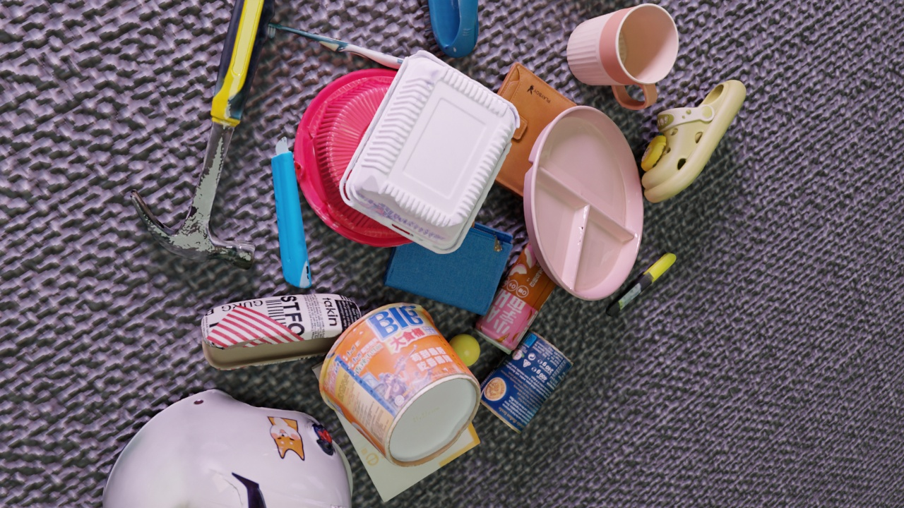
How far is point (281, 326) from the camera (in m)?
0.657
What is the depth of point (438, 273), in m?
0.736
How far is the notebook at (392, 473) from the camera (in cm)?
79.0
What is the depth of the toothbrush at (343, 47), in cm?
67.6
